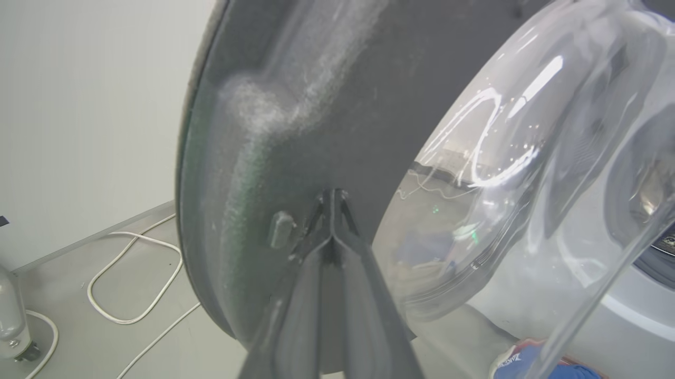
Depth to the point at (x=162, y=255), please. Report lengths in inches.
28.5 inches.
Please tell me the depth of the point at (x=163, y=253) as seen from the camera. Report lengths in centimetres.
72.9 centimetres.
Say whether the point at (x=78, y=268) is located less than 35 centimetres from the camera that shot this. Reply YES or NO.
NO.
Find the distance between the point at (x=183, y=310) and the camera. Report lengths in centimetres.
60.2 centimetres.
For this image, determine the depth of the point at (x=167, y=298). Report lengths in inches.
24.6 inches.
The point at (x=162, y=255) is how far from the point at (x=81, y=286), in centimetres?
19.2 centimetres.
